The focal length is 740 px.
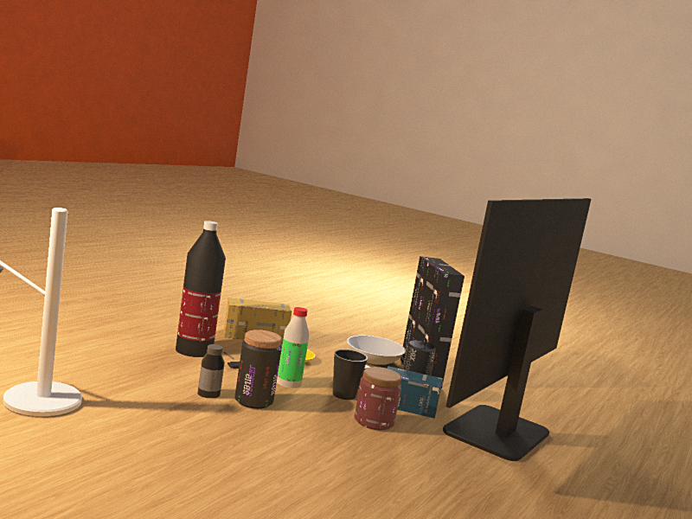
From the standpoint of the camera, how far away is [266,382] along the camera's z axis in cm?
146.7

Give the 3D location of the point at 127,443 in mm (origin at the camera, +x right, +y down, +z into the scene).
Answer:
(-372, 313, 1253)

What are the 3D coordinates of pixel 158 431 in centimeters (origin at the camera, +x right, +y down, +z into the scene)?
(-33.5, 30.7, 131.5)

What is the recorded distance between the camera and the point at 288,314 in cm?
188.7

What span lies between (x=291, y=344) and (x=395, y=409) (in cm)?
27.3

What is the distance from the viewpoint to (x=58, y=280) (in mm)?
1300

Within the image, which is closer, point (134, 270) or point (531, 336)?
point (531, 336)

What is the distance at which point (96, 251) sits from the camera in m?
2.53

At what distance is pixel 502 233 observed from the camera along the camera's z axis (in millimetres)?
1290

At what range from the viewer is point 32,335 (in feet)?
5.47

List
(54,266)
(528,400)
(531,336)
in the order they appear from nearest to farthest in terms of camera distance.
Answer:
(54,266)
(531,336)
(528,400)

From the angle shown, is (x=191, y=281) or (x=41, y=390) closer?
(x=41, y=390)

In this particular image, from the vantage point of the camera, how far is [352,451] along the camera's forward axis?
136.5cm

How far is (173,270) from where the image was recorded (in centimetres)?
245.2

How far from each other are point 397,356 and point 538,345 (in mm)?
361

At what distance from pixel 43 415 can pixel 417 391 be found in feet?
2.43

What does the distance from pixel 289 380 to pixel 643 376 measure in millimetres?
1127

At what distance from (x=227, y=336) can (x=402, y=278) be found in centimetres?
117.5

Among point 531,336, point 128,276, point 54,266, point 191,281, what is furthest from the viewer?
point 128,276

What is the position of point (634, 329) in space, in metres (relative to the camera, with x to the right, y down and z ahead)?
(1.069, 0.258, 2.728)

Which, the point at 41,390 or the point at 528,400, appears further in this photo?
the point at 528,400

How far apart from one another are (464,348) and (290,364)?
472mm

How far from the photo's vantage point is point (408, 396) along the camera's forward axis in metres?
1.58
